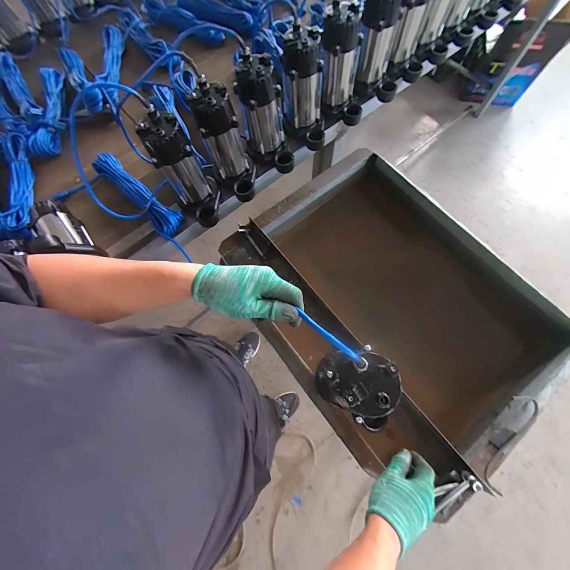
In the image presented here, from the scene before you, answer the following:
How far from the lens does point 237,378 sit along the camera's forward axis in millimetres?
453

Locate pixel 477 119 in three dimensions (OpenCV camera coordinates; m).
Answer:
(1.385, -1.194, 1.876)

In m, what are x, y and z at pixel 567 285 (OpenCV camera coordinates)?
(1.588, 0.004, 1.465)

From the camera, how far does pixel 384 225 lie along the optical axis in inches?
32.83

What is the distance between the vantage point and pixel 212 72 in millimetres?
951

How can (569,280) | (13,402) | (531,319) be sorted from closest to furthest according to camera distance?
(13,402)
(531,319)
(569,280)

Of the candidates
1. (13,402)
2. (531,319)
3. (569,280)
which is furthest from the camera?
(569,280)

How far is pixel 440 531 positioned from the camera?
43.18 inches

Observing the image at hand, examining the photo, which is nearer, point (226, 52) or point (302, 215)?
point (302, 215)

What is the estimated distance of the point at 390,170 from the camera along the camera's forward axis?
798mm

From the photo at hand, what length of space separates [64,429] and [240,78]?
70.2 cm

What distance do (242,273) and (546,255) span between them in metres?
2.011

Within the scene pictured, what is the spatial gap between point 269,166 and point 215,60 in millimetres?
577

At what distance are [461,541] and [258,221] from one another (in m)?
1.478

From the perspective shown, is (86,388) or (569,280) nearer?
(86,388)

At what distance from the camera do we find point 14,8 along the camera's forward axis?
98.5cm

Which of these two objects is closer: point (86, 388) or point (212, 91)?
point (86, 388)

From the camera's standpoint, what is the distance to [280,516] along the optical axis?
3.946 ft

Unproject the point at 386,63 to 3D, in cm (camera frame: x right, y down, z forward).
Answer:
(31.3, -68.2, 80.1)

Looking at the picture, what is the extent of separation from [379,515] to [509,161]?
2.329 metres

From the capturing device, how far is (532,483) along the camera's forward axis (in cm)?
114.1

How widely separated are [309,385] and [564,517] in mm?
1626

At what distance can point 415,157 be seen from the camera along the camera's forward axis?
179.3 centimetres
